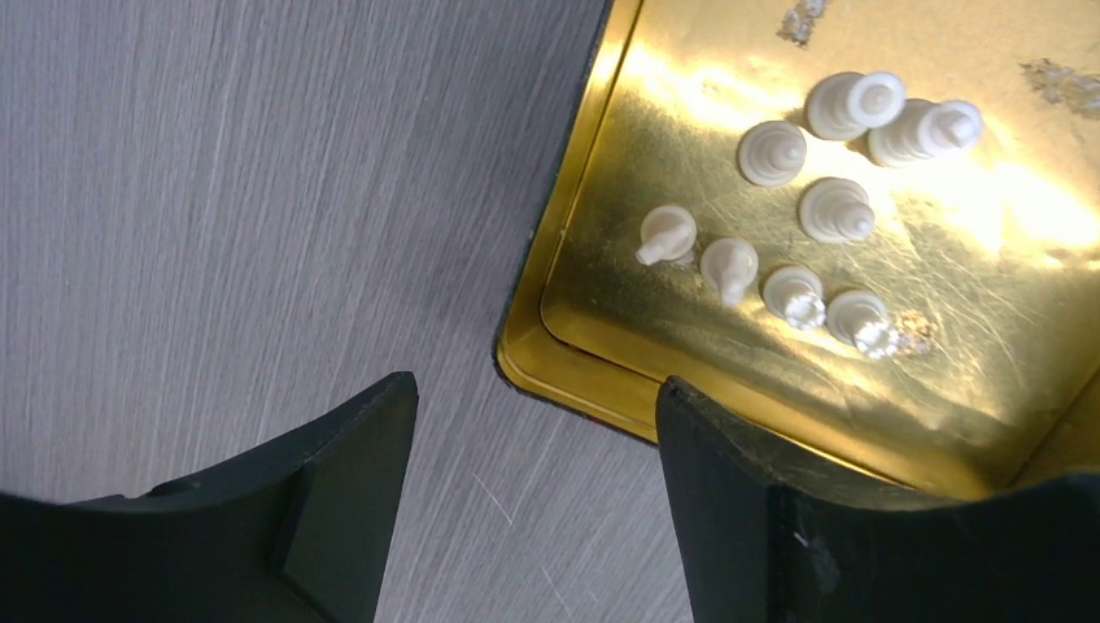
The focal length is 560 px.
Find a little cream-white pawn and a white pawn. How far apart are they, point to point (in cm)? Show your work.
Little cream-white pawn: at (727, 262), depth ≈ 17.7 cm
White pawn: at (834, 207), depth ≈ 16.4 cm
Gap in the image plane ≈ 3.1 cm
Depth gap = 17.7 - 16.4 = 1.3 cm
Straight-line distance = √(gap in the image plane² + depth gap²) = √(3.1² + 1.3²) = 3.4 cm
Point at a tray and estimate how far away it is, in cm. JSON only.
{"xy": [956, 418], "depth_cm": 18.4}
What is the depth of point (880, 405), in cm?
18.9
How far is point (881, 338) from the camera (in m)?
0.160
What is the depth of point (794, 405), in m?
0.198
